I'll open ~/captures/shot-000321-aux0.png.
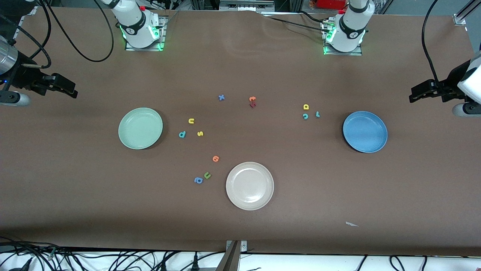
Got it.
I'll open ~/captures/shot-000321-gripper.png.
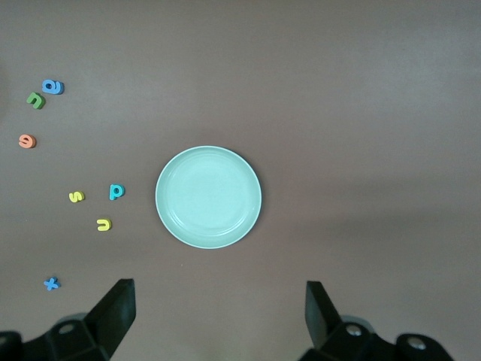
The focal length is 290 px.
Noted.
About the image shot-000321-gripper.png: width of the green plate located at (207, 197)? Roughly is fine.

200 millimeters.

